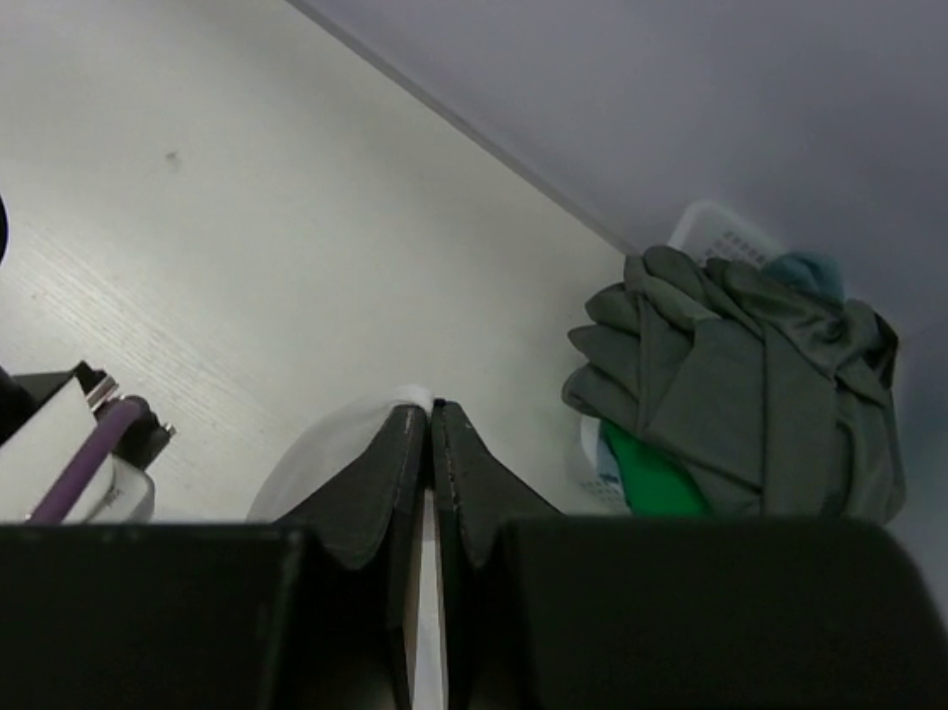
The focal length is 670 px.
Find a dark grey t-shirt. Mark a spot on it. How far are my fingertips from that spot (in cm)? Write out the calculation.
Where the fingertips would meet: at (427, 413), depth: about 14.9 cm
Dark grey t-shirt: at (739, 372), depth: about 46.4 cm
Forward = object depth - fingertip depth = 46.4 - 14.9 = 31.5 cm
Right of the fingertips: about 21.8 cm
Down from the fingertips: about 1.6 cm
Straight-line distance = sqrt(forward^2 + right^2 + down^2) = sqrt(31.5^2 + 21.8^2 + 1.6^2) = 38.3 cm
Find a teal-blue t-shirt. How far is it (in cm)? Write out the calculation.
Location: (807, 272)
Edge pixels: (774, 258), (842, 284)
Apparent size = sqrt((842 - 774)^2 + (284 - 258)^2) = 73 px
Physical size: about 7.1 cm
Distance from the camera = focal length * physical size / apparent size = 670 * 7.1 / 73 = 65.2 cm
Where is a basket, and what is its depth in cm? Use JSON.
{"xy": [705, 225], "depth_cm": 66.9}
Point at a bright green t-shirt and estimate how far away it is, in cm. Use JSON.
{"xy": [646, 476], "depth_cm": 45.8}
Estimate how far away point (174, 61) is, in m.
0.663
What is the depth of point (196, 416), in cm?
51.5
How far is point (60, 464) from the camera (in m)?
0.202
